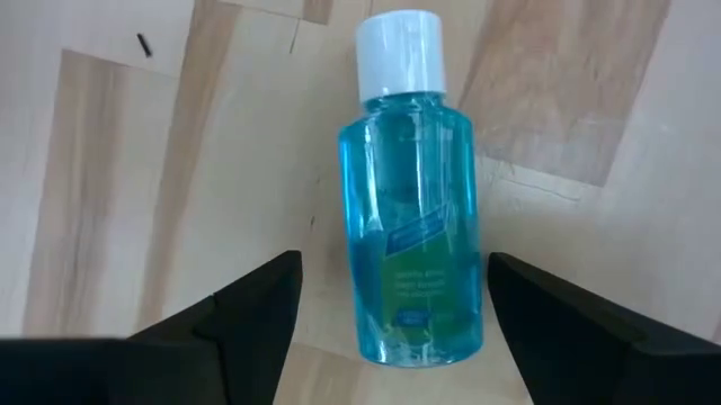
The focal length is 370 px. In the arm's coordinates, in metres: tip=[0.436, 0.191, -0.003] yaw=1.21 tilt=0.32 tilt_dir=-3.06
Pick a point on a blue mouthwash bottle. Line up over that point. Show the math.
Blue mouthwash bottle: at (408, 226)
Going straight down, the gripper lands at: (396, 266)
Offset right in the picture ≈ 0.004 m
Offset up in the picture ≈ 0.014 m
Picture right, in the arm's axes = (cos(yaw), sin(yaw)) = (cos(1.21), sin(1.21)) = (0.353, 0.936)
Picture up, in the arm's axes = (-sin(yaw), cos(yaw)) = (-0.936, 0.353)
Move = offset right · picture right + offset up · picture up = 0.004 · (0.353, 0.936) + 0.014 · (-0.936, 0.353) = (-0.012, 0.009) m
Target = tip + move = (0.436, 0.191) + (-0.012, 0.009) = (0.424, 0.200) m
Length of the move = √((-0.012)² + 0.009²) = 0.015 m
Lined up before the move (within 0.02 m)? 0.015 < 0.02, so yes
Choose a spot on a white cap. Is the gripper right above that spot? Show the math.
White cap: at (401, 56)
Going straight down, the gripper lands at: (396, 266)
Offset right in the picture ≈ 0.002 m
Offset up in the picture ≈ 0.054 m
Picture right, in the arm's axes = (cos(yaw), sin(yaw)) = (cos(1.21), sin(1.21)) = (0.353, 0.936)
Picture up, in the arm's axes = (-sin(yaw), cos(yaw)) = (-0.936, 0.353)
Move = offset right · picture right + offset up · picture up = 0.002 · (0.353, 0.936) + 0.054 · (-0.936, 0.353) = (-0.050, 0.021) m
Target = tip + move = (0.436, 0.191) + (-0.050, 0.021) = (0.386, 0.212) m
Length of the move = √((-0.050)² + 0.021²) = 0.054 m
Lined up (within 0.02 m)? 0.054 ≥ 0.02, so no
